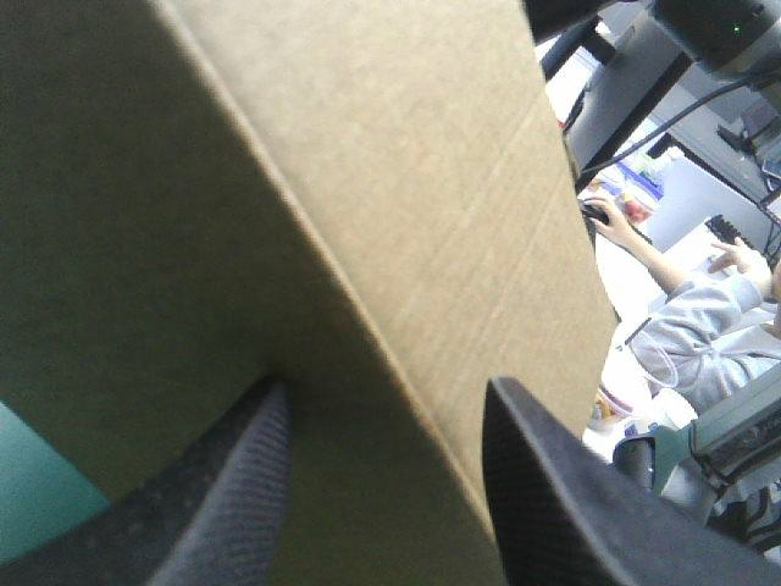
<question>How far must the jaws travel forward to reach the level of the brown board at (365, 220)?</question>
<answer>Around 0.9 cm forward.</answer>
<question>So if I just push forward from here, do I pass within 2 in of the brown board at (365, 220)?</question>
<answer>yep</answer>
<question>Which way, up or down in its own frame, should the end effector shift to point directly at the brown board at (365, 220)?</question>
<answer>Move up.</answer>
